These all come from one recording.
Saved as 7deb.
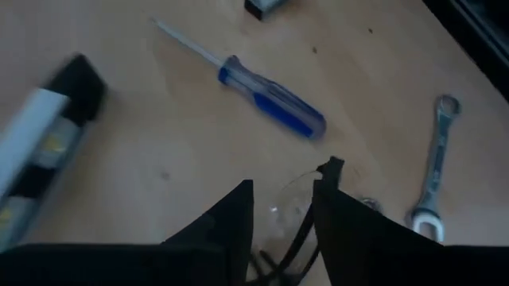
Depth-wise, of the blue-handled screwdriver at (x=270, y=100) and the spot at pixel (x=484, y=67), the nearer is the blue-handled screwdriver at (x=270, y=100).
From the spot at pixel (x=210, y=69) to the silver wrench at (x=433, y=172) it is 209 mm.
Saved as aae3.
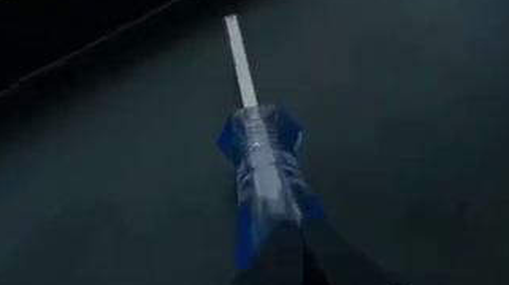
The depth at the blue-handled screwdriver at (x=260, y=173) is 133 mm.
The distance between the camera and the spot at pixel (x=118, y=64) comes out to 224 mm.
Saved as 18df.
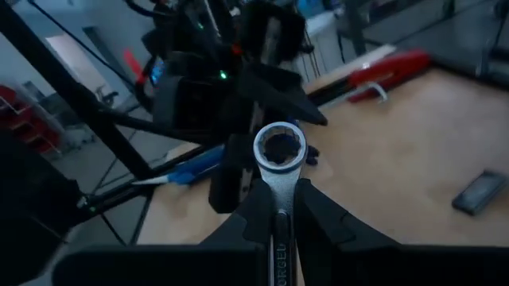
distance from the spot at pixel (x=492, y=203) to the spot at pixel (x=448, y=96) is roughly 237 mm
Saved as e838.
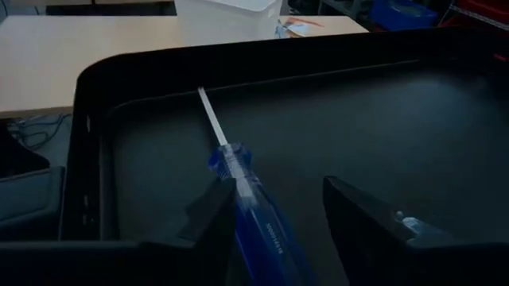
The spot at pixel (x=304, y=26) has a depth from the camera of 1315 mm.
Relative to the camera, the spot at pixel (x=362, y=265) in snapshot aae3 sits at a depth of 81 mm.
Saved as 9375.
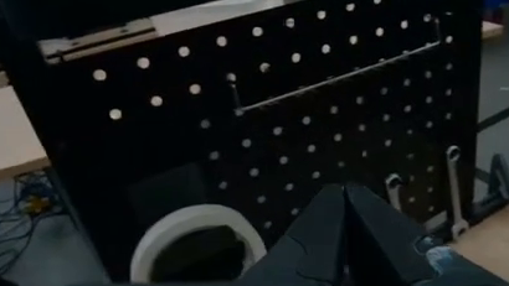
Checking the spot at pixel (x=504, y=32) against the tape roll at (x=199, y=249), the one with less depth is the tape roll at (x=199, y=249).
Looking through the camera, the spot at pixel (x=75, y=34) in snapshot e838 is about 1046 mm away.
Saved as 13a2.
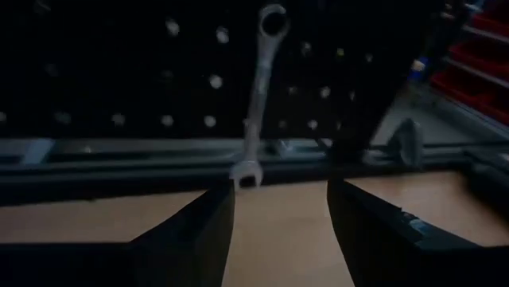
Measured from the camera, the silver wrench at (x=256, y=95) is 204 mm away.
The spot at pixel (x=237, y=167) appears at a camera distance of 224 mm.
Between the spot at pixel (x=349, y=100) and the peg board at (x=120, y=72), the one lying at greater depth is the spot at pixel (x=349, y=100).
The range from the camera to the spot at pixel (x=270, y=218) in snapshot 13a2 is 216 mm.
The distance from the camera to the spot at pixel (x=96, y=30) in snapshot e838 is 1086 mm.
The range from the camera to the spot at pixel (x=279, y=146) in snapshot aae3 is 146 mm.
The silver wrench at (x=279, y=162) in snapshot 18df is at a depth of 105 mm.
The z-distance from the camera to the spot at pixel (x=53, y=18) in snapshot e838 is 1127 mm.
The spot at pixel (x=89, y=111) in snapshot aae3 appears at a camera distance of 202 mm.
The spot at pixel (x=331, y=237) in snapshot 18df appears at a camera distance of 62 mm.
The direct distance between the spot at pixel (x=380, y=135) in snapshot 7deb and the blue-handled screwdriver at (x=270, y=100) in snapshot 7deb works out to 101 mm.
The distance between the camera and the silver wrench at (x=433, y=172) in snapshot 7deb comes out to 218 mm.
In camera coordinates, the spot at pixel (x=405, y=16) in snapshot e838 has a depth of 2562 mm.
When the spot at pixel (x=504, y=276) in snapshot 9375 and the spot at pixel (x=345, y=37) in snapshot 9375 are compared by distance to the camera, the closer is the spot at pixel (x=345, y=37) in snapshot 9375.
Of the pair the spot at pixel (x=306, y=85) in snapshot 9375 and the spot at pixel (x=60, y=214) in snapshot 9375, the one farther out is the spot at pixel (x=60, y=214) in snapshot 9375.
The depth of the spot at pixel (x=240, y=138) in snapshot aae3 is 150 mm.
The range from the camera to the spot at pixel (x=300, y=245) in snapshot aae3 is 89 mm.
